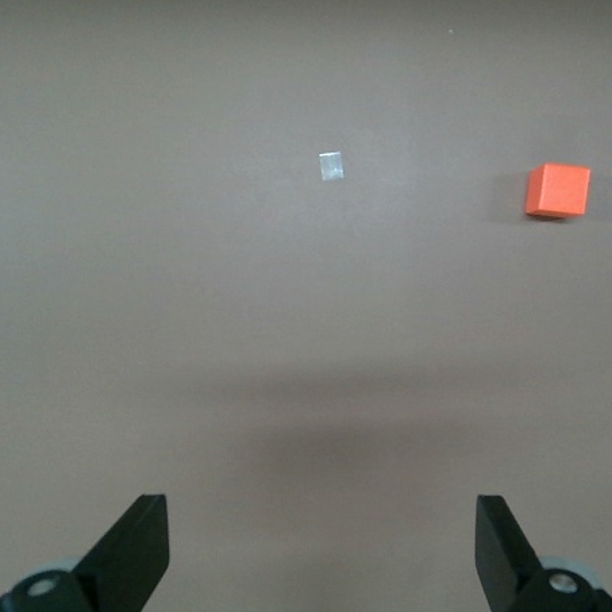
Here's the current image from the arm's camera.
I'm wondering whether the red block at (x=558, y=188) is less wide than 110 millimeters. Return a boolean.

True

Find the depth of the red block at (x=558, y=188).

Depth: 539 millimeters.

